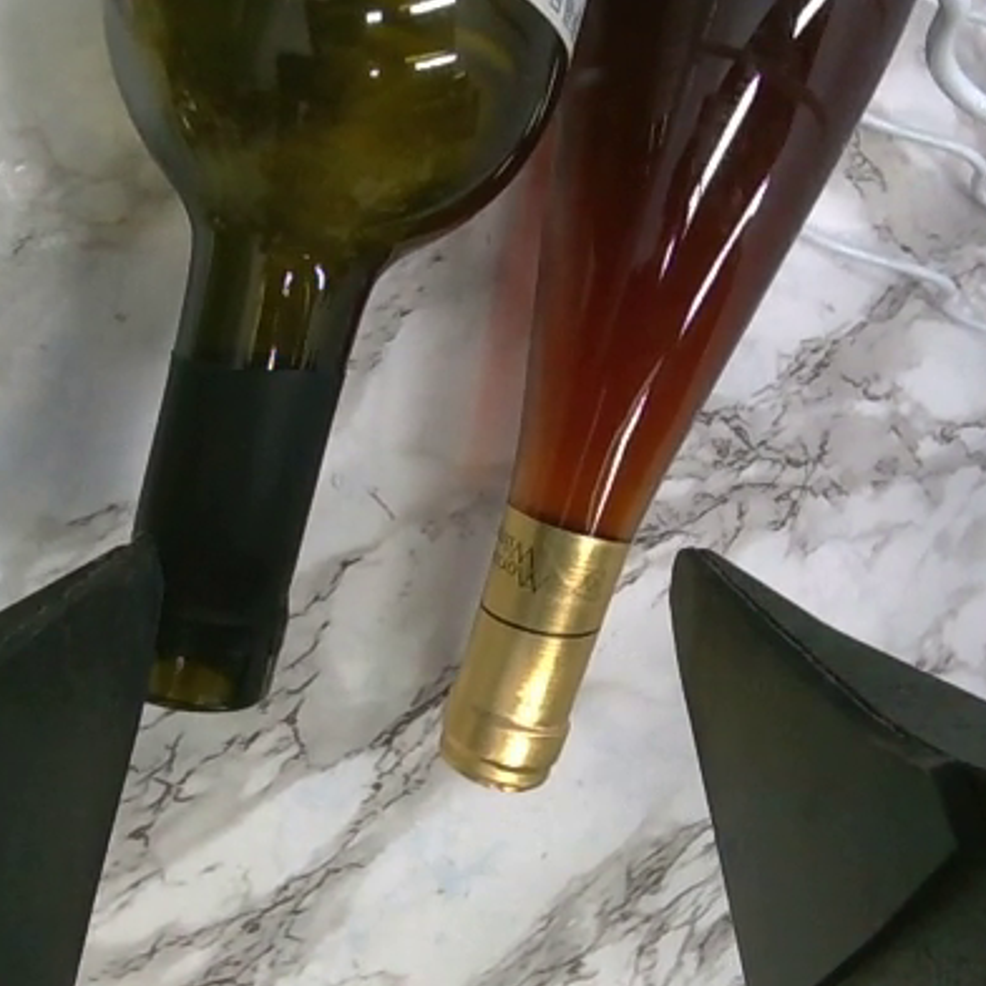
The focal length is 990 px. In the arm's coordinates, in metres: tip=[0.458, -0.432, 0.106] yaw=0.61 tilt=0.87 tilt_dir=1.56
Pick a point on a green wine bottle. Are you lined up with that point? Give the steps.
Green wine bottle: pixel (345, 3)
Going straight down, the gripper lands at: (215, 468)
Offset right in the image ≈ -0.008 m (as if seen from straight overhead; perspective puts the point's pixel right of the landing spot)
Offset up in the image ≈ 0.079 m
Image right, in the arm's axes = (cos(yaw), sin(yaw)) = (cos(0.61), sin(0.61)) = (0.820, 0.573)
Image up, in the arm's axes = (-sin(yaw), cos(yaw)) = (-0.573, 0.820)
Move = offset right * image right + offset up * image up = -0.008 * (0.820, 0.573) + 0.079 * (-0.573, 0.820) = (-0.052, 0.060) m
New position = tip + move = (0.458, -0.432) + (-0.052, 0.060) = (0.406, -0.372) m
Distance to move = sqrt((-0.052)^2 + 0.060^2) = 0.079 m
Lined up (within 0.02 m)? 0.079 >= 0.02, so no
